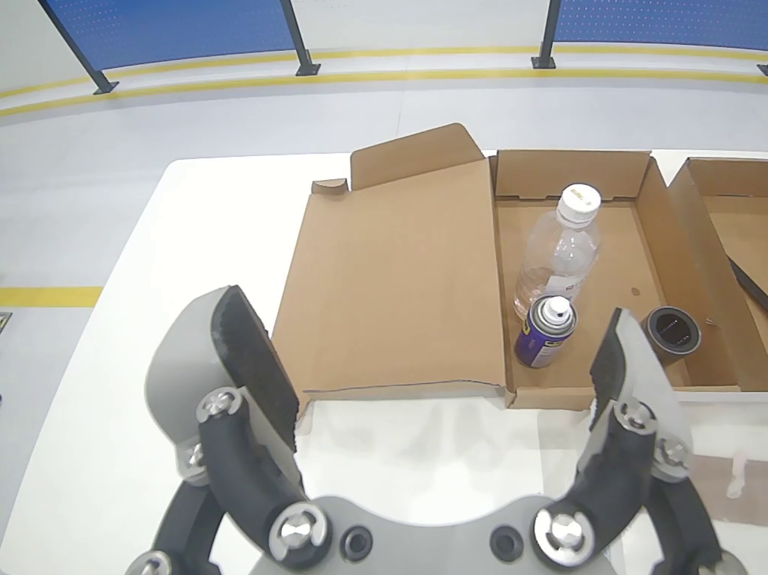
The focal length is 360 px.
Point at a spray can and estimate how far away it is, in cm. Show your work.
Pixel: (549, 323)
Endpoints: (524, 320), (563, 341)
Size in pixels = √((563 − 524)² + (341 − 320)²) = 44 px
Actual size ≈ 3.8 cm
Distance from the camera = focal length × actual size ÷ size in pixels = 360 × 3.8 ÷ 44 = 31.1 cm
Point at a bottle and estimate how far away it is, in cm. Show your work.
Pixel: (562, 249)
Endpoints: (527, 245), (593, 262)
Size in pixels = √((593 − 527)² + (262 − 245)²) = 68 px
Actual size ≈ 5.8 cm
Distance from the camera = focal length × actual size ÷ size in pixels = 360 × 5.8 ÷ 68 = 30.7 cm
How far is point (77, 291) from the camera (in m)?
1.413
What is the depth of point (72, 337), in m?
1.296
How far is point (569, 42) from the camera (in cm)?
213.3
